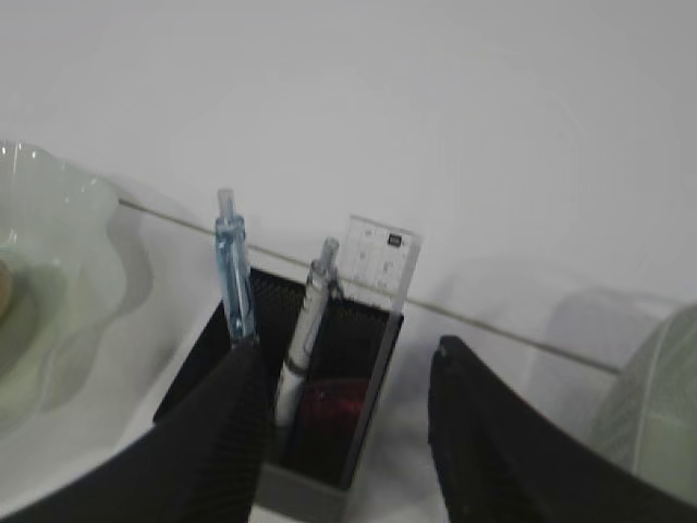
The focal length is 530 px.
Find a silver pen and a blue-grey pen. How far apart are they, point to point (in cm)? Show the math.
Silver pen: pixel (322, 269), depth ≈ 20.7 cm
Blue-grey pen: pixel (231, 236), depth ≈ 19.7 cm
Gap across the image ≈ 3.6 cm
Depth gap = 20.7 - 19.7 = 1.0 cm
Straight-line distance = √(gap across the image² + depth gap²) = √(3.6² + 1.0²) = 3.7 cm
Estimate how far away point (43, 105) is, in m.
0.438
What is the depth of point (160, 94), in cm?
45.2
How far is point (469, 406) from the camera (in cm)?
9.0
